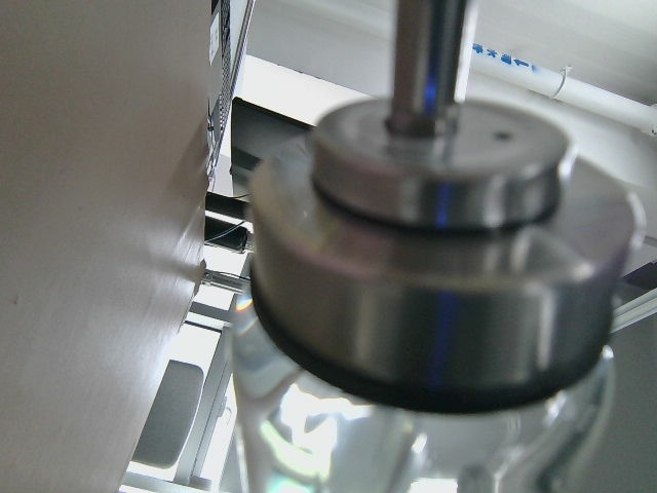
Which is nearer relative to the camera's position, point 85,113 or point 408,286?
point 408,286

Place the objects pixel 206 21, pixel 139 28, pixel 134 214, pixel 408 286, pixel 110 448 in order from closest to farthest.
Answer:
1. pixel 408 286
2. pixel 139 28
3. pixel 134 214
4. pixel 206 21
5. pixel 110 448

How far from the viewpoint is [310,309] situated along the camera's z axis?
29.3 cm

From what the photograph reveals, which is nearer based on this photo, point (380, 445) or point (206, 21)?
point (380, 445)

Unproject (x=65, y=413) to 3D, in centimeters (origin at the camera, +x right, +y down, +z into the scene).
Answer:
(-28.5, 18.2, 51.1)

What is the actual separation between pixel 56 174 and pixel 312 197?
0.187 metres

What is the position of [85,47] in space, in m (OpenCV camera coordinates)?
(-0.172, -0.139, 0.334)

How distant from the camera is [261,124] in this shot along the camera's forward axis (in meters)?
0.814

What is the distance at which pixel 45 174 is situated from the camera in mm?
330

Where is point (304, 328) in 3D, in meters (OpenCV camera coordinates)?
(-0.016, 0.052, 0.299)

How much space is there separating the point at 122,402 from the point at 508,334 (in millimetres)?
678

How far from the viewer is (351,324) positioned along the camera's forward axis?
0.921 feet

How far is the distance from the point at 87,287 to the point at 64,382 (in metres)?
0.103

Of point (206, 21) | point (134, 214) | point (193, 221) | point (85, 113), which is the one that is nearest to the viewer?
point (85, 113)

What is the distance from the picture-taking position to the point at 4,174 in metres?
0.284

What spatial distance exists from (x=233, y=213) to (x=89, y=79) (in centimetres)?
65.7

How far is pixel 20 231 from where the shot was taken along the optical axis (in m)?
0.319

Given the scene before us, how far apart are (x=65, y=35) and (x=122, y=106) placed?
0.407 feet

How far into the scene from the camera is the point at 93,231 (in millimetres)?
445

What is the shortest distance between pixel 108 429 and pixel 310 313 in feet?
1.933

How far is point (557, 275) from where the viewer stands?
12.66 inches

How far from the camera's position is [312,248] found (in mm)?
301

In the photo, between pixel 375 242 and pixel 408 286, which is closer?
pixel 408 286
